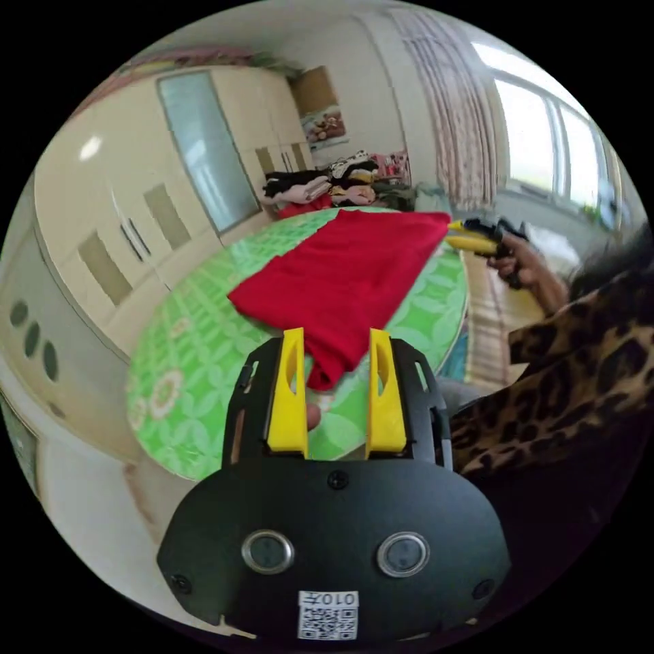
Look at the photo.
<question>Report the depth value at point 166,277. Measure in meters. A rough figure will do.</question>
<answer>The depth is 1.1 m.</answer>
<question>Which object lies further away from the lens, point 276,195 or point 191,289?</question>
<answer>The farther one is point 276,195.</answer>
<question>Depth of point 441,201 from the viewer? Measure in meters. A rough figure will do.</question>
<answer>Looks like 1.6 m.</answer>
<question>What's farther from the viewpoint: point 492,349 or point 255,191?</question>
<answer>The farther one is point 255,191.</answer>
